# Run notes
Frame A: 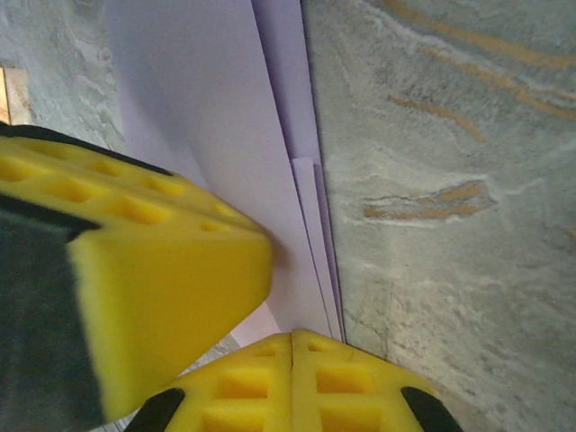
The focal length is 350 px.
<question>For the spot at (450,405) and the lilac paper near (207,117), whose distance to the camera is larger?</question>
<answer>The lilac paper near (207,117), I'd say.</answer>
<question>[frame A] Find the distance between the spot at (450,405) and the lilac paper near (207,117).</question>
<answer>About 92 mm, straight-line.</answer>
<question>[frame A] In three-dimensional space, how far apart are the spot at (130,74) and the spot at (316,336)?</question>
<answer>Around 115 mm, point to point.</answer>
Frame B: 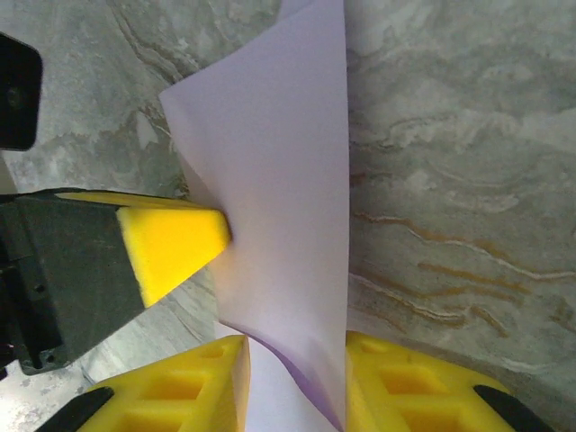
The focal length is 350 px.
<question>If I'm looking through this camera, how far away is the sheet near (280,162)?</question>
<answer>I'd estimate 109 mm.</answer>
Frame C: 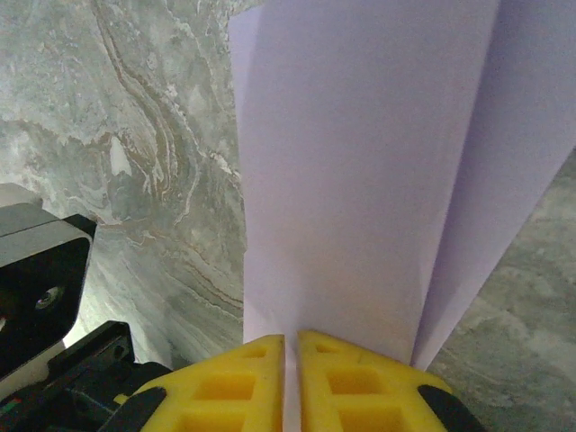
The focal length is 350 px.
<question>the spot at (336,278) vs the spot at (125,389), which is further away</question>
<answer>The spot at (125,389) is the more distant one.</answer>
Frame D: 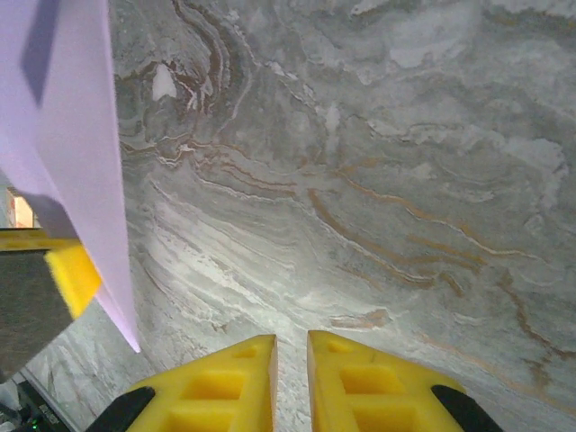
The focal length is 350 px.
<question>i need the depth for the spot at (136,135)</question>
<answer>Maybe 203 mm.</answer>
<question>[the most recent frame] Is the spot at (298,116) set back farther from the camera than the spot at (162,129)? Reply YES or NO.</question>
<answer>NO</answer>
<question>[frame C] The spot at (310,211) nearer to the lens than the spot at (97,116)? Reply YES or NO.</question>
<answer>YES</answer>
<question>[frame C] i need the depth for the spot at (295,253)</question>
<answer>Somewhere near 90 mm.</answer>
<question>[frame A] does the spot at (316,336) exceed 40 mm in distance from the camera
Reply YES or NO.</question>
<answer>YES</answer>
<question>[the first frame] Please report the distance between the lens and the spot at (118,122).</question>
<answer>148 mm from the camera.</answer>
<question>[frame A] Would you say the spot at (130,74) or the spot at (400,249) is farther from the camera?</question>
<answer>Farther: the spot at (130,74)</answer>
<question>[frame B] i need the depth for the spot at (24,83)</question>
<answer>Roughly 142 mm.</answer>
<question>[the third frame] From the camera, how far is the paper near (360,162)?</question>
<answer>The depth is 71 mm.</answer>
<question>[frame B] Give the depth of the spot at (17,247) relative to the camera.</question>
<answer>The spot at (17,247) sits about 120 mm away.</answer>
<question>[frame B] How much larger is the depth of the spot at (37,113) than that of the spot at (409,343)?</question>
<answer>by 57 mm</answer>
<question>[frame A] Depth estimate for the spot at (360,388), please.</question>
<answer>About 72 mm from the camera.</answer>
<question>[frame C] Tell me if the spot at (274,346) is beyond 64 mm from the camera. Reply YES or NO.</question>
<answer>YES</answer>
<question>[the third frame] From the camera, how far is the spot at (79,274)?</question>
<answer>The spot at (79,274) sits about 109 mm away.</answer>
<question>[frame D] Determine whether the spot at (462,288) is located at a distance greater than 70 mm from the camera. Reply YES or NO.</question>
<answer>YES</answer>
